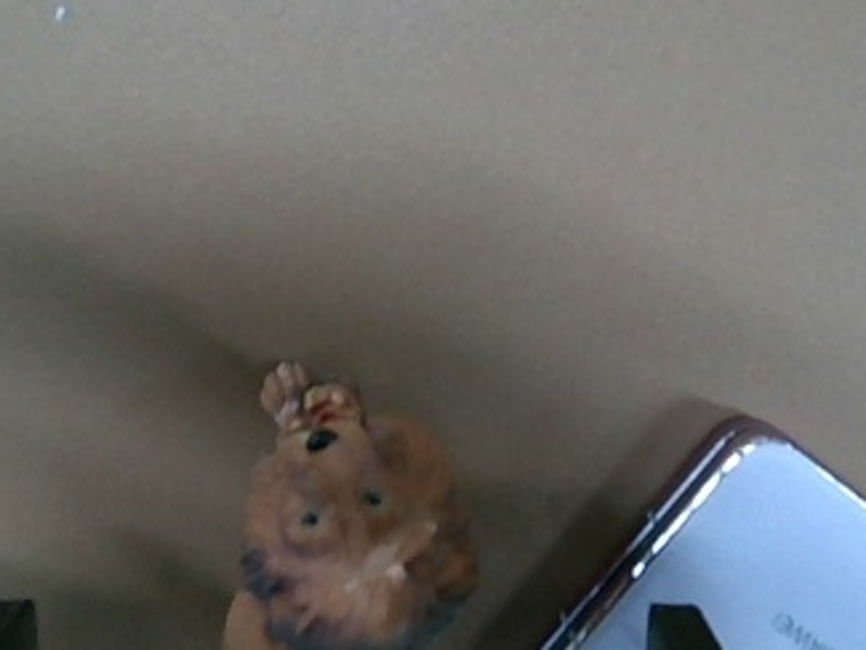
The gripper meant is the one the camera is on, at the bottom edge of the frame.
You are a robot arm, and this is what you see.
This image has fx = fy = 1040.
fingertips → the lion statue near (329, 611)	2.6 cm
